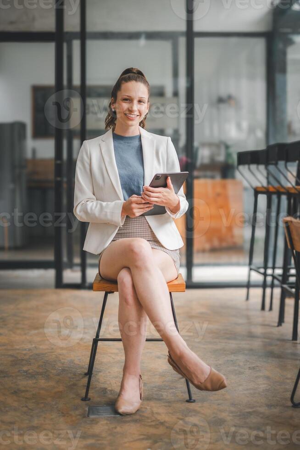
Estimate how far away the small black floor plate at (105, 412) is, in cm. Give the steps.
Endpoints: (87, 413), (118, 414)
Real size ≈ 12.1 cm
Size in pixels = √((118 - 87)² + (414 - 413)²) = 31 px
Focal length ≈ 500 px
Distance = focal length · real size / size in pixels = 500 · 12.1 / 31 = 195.2 cm
